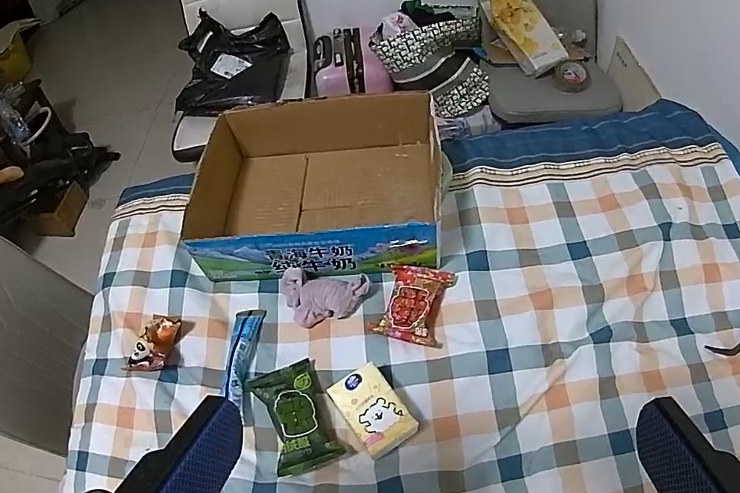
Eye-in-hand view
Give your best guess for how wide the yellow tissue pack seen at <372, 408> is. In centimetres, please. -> 6.1cm
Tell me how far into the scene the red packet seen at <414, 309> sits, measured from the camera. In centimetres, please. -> 58.6cm
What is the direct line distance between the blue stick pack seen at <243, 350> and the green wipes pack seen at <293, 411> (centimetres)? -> 11.5cm
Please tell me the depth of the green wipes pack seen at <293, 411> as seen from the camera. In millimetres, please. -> 498mm
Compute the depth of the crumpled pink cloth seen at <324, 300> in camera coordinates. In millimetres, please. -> 607mm
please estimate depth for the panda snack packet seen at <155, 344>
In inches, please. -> 20.9in
